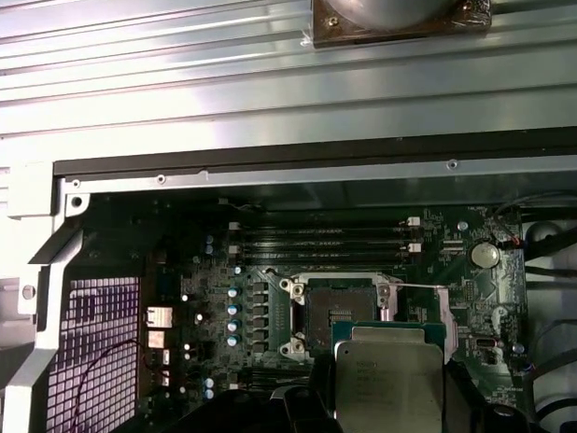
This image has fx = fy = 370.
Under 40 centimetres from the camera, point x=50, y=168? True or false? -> True
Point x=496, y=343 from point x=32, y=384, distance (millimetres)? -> 297 millimetres
